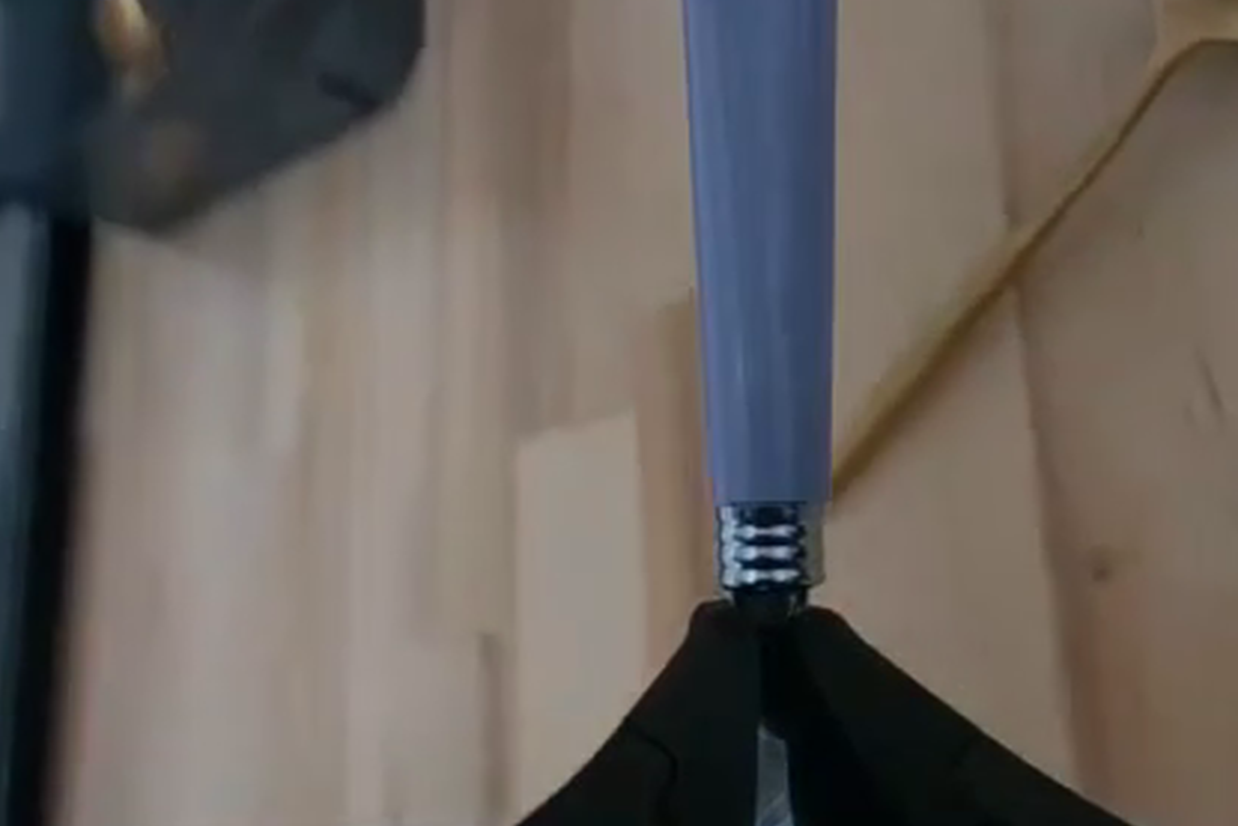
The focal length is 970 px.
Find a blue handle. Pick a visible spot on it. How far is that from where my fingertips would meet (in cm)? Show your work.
Where the fingertips would meet: pixel (784, 666), depth ≈ 11.0 cm
Blue handle: pixel (759, 37), depth ≈ 10.1 cm
Ahead = object depth − fingertip depth = 10.1 − 11.0 = -0.9 cm
Right of the fingertips ≈ -0.3 cm
Down from the fingertips ≈ -6.7 cm
Total distance = √(ahead² + right² + down²) = √((-0.9)² + (-0.3)² + (-6.7)²) = 6.8 cm
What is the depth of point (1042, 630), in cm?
17.9
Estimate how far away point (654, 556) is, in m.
0.229
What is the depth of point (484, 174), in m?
0.283
